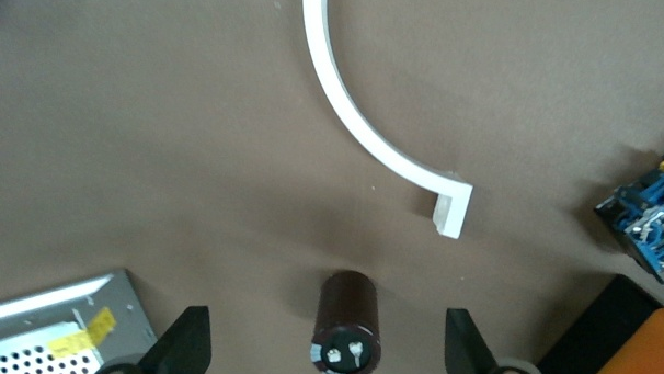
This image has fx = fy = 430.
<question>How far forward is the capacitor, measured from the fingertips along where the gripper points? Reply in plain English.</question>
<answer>To be level with the capacitor, the gripper must still advance 1.2 cm.</answer>
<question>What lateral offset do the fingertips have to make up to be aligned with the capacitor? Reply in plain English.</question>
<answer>Laterally, the capacitor lies away from the gripper tips by 0.8 cm right.</answer>
